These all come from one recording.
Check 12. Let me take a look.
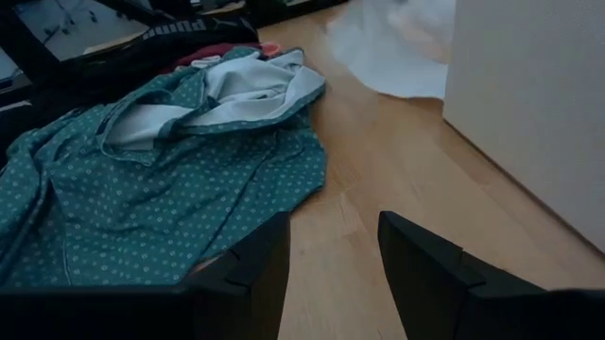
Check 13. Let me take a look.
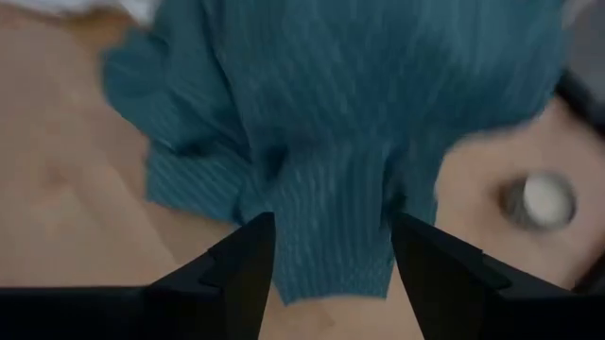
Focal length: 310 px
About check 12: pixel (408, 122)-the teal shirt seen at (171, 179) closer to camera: teal shirt seen at (171, 179)
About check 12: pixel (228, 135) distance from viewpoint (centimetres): 24.6
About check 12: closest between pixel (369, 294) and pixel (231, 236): pixel (369, 294)
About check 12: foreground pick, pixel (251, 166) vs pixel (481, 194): pixel (481, 194)
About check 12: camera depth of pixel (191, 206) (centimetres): 22.4
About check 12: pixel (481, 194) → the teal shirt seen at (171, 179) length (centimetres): 22.2
